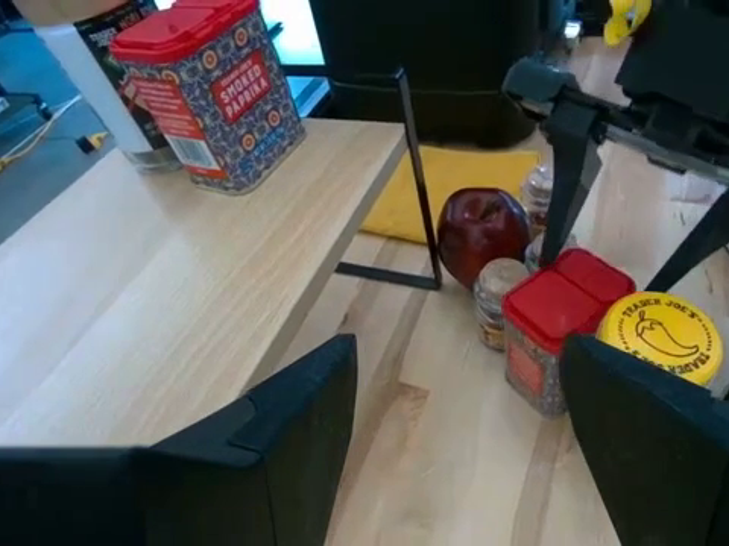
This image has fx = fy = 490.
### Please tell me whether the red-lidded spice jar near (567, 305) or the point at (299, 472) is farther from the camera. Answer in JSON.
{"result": "red-lidded spice jar near (567, 305)"}

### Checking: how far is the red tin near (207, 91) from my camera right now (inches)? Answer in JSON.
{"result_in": 9.1}

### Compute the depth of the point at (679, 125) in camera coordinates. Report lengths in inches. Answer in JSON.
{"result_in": 8.6}

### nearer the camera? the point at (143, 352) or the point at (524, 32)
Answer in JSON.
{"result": "point at (143, 352)"}

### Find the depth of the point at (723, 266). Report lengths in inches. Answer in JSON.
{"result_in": 13.2}

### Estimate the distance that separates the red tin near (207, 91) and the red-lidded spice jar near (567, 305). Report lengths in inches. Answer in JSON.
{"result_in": 8.2}

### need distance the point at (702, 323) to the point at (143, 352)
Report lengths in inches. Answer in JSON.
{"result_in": 9.3}

